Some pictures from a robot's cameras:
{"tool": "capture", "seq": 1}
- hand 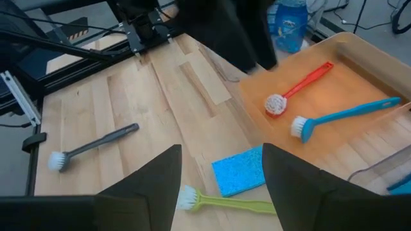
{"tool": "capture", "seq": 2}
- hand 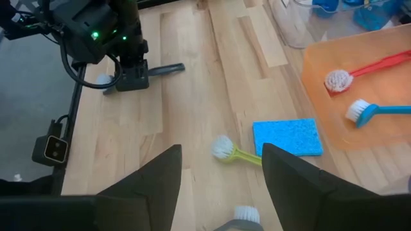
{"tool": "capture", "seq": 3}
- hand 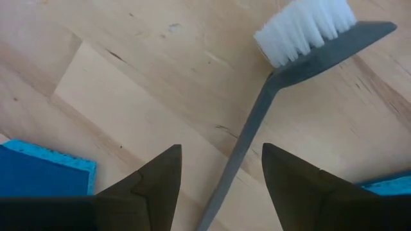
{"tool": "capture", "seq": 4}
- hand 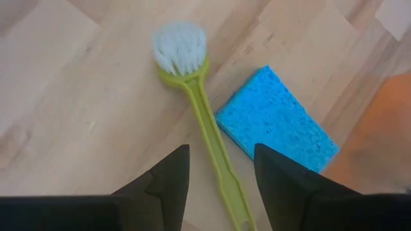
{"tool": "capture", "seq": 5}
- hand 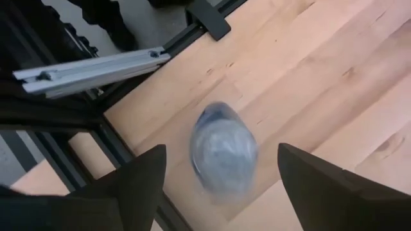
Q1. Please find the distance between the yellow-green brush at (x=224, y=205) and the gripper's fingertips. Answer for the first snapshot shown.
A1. 0.249m from the fingertips.

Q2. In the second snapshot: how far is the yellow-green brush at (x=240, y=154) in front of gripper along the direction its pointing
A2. Roughly 0.196m ahead of the tips.

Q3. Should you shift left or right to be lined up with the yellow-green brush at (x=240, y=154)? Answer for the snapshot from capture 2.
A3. My answer: right.

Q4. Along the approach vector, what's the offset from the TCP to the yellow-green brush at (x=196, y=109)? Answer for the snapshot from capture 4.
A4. Looks like 0.047m.

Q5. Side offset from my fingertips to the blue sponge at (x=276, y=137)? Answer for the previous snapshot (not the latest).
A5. It's 0.051m to the right.

